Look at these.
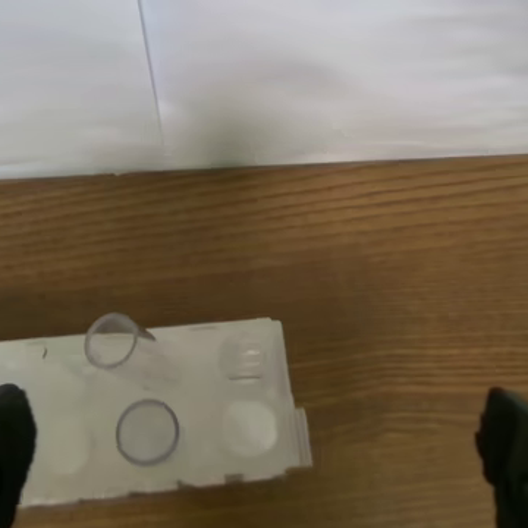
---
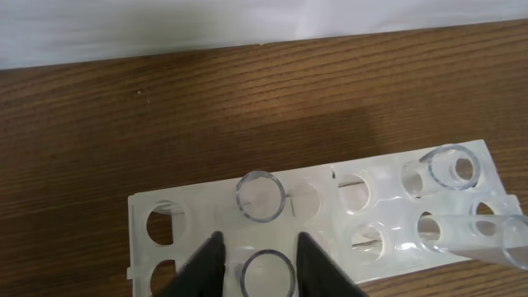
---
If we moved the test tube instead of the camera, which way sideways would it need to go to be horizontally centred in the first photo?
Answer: right
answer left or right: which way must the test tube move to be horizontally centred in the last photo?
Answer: left
